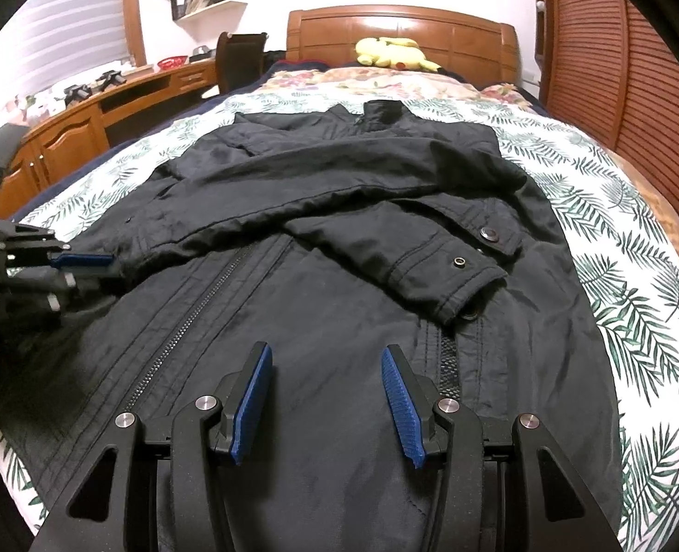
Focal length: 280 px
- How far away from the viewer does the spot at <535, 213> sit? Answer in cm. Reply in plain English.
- The range from the camera to the spot at <535, 213> is 21.6 cm.
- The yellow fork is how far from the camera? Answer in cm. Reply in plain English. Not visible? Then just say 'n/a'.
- n/a
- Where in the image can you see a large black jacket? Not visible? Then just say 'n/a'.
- <316, 257>
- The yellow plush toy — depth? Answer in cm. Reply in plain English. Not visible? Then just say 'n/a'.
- The depth of the yellow plush toy is 115.2 cm.
